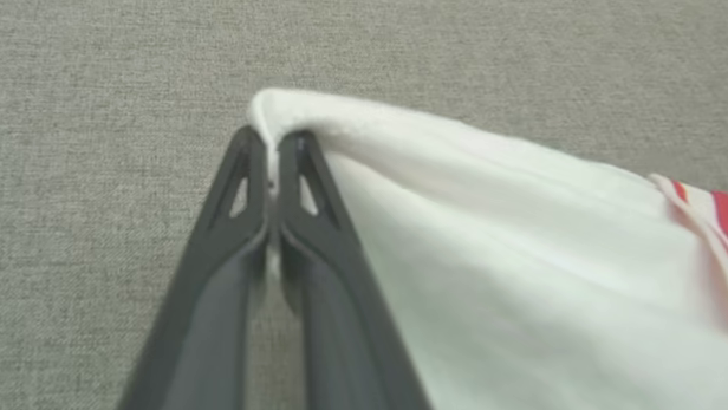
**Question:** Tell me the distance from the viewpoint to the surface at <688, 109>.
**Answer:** around 0.25 m

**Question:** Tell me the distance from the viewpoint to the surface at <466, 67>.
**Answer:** around 0.23 m

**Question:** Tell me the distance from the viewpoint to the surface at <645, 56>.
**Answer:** around 0.27 m

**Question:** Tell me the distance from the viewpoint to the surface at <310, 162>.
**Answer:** around 0.10 m

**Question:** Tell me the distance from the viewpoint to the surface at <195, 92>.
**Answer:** around 0.19 m

